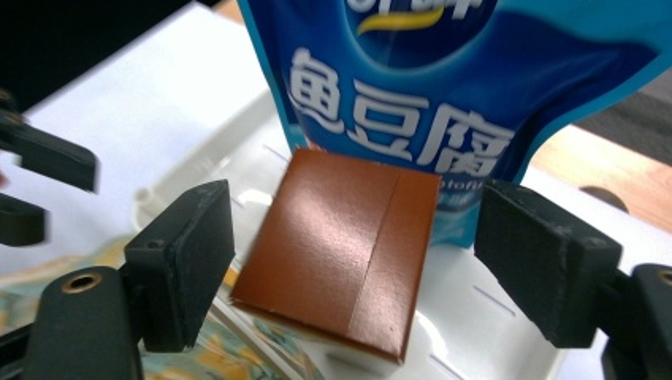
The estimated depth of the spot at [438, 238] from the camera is 10.2 inches.
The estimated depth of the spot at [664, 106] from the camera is 47.4 inches.
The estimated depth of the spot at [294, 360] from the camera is 8.1 inches.
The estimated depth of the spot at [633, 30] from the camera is 4.4 inches.
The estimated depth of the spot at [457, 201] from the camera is 7.9 inches.
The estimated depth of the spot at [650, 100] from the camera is 48.2 inches.
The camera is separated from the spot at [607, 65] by 4.7 inches.
